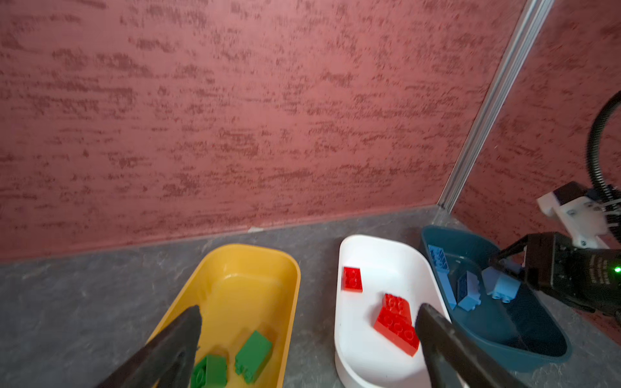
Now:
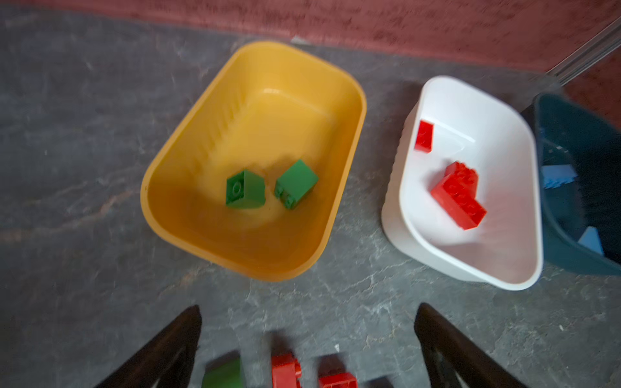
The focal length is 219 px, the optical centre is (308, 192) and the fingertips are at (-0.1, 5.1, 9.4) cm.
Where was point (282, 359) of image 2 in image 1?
out of view
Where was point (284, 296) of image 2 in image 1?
out of view
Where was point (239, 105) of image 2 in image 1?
[206, 295]
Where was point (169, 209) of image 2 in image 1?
out of view
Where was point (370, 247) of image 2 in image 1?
out of view
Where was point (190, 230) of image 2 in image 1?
out of view
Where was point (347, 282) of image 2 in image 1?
out of view
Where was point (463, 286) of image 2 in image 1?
out of view
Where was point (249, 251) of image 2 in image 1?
out of view
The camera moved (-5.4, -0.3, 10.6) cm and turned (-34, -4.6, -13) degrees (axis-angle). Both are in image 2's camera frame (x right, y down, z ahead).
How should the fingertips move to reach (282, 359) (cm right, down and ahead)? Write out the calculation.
Match in image 1: out of view, so can't triangulate
Estimated depth ≈ 19.5 cm
Right of the camera ≈ -2.3 cm
Down from the camera ≈ 14.0 cm
From the fingertips = (right, down, depth) - fingertips = (-2.3, 14.0, 19.5) - (-0.1, 5.1, 9.4) = (-2.2, 8.9, 10.1) cm
If I closed now, would that point be between the fingertips? no
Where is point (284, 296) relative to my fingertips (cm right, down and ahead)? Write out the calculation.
Match in image 1: out of view, so can't triangulate
Estimated depth ≈ 22.9 cm
Right of the camera ≈ -2.5 cm
Down from the camera ≈ 10.2 cm
From the fingertips = (right, down, depth) - fingertips = (-2.5, 10.2, 22.9) - (-0.1, 5.1, 9.4) = (-2.4, 5.1, 13.5) cm
If I closed now, would that point be between the fingertips? no
